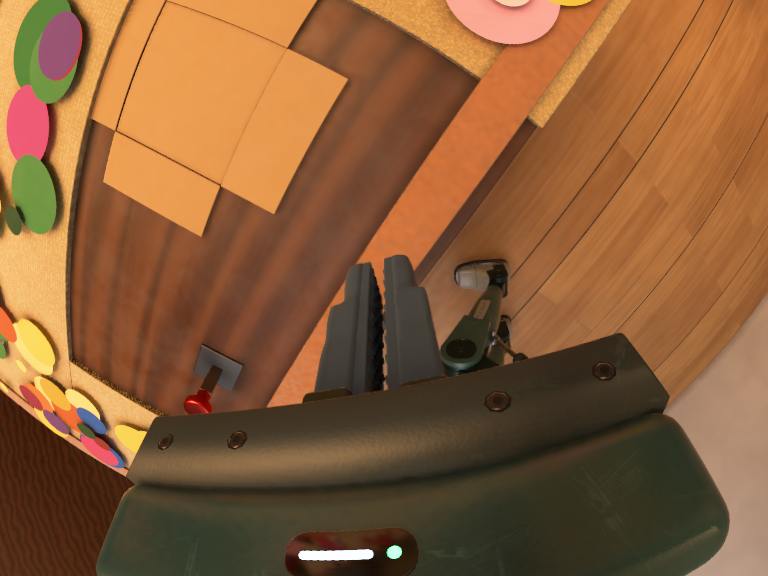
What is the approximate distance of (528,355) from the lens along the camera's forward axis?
4.694 feet

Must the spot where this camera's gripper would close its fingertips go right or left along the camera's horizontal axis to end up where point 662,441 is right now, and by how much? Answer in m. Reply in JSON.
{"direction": "right", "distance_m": 0.042}

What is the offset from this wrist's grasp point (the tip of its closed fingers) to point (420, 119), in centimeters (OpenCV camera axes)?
(3.2, -14.0, 12.7)

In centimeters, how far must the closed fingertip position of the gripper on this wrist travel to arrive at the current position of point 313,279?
21.6

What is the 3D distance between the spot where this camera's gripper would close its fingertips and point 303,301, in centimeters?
23.4

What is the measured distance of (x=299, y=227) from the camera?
0.329 metres

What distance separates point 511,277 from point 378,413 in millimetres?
1269

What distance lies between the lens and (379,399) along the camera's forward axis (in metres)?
0.065

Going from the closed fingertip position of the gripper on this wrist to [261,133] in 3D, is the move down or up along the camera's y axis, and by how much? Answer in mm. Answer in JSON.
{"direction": "up", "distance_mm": 131}

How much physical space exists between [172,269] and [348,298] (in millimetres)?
318

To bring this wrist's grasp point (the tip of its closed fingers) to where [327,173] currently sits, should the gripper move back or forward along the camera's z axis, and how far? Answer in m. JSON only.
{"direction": "forward", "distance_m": 0.151}

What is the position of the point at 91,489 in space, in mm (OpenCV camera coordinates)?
(-1088, 749, 854)

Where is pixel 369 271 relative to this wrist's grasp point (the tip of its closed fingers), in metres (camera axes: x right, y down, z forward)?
(-0.005, -0.003, -0.013)

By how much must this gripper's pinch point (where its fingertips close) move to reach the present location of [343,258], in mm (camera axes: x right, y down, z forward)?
(-39, -25, 193)

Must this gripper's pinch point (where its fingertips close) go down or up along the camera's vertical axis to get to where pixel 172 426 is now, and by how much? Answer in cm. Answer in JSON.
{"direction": "down", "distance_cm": 3.6}

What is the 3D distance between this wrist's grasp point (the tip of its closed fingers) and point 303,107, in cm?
20.0

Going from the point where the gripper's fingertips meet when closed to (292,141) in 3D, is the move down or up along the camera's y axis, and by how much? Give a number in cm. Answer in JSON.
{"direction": "up", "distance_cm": 12.3}

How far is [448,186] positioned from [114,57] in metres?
0.355

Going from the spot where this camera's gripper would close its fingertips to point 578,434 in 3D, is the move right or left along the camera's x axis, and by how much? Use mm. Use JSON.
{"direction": "right", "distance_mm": 31}

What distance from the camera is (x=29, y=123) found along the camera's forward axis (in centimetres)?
22.7
